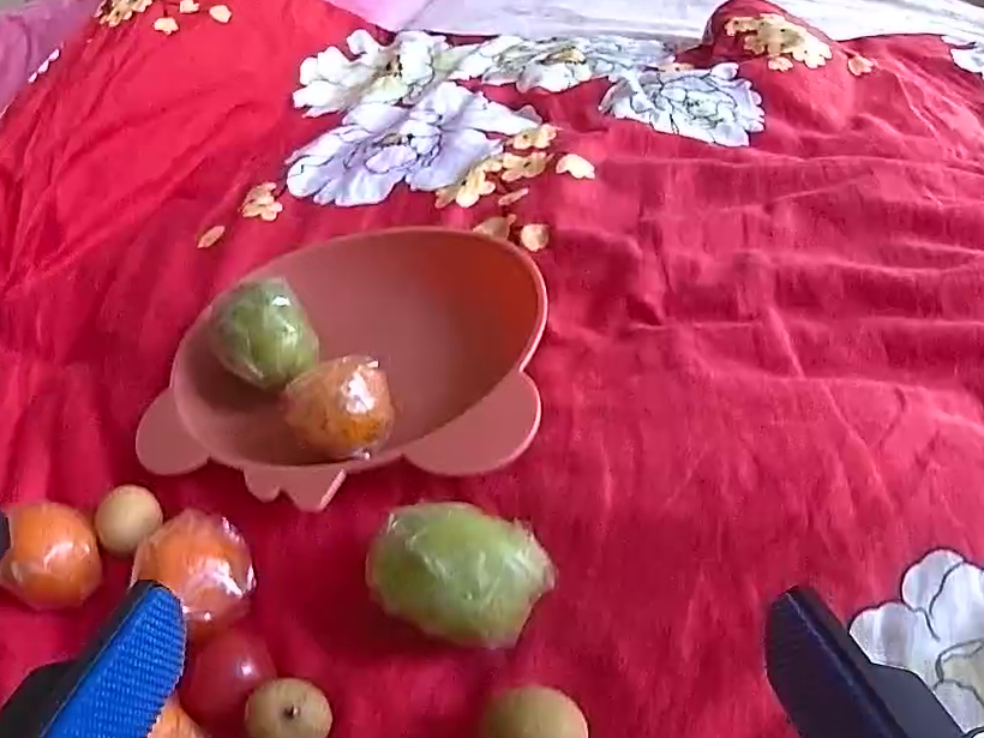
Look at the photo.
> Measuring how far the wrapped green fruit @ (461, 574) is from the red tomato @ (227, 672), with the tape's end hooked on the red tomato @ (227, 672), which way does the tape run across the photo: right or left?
right
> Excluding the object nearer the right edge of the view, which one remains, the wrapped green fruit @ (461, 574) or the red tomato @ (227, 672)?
the red tomato
